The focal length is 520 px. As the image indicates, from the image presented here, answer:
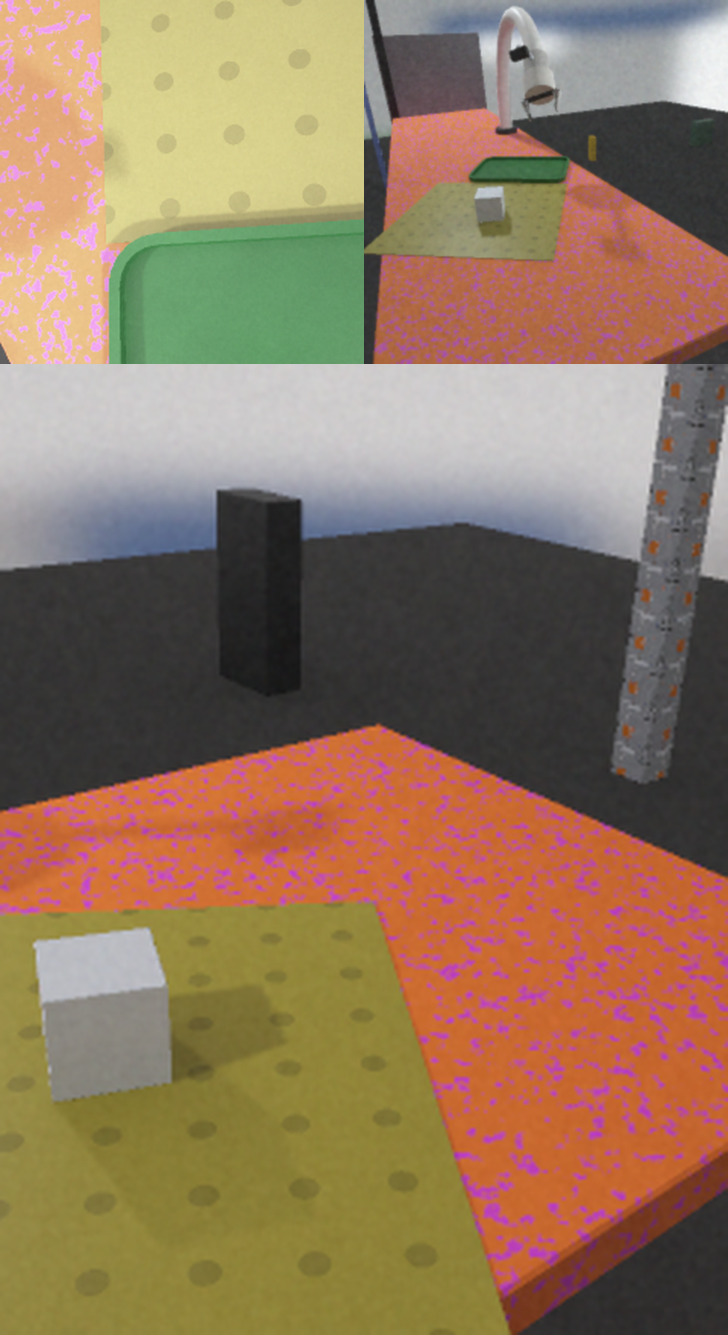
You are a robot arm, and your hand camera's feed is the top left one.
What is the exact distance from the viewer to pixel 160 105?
0.317m

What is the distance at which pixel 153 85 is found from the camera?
0.321 m

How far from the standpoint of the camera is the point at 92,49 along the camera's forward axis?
0.338 meters

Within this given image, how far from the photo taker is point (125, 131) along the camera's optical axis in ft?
1.043

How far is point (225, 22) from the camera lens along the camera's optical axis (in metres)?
0.321

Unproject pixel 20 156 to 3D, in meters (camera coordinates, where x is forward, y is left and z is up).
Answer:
(0.330, 0.105, 0.017)

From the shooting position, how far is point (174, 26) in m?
0.328

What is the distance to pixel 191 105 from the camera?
1.027ft

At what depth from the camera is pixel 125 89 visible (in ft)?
1.064

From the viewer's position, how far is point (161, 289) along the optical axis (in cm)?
28.7
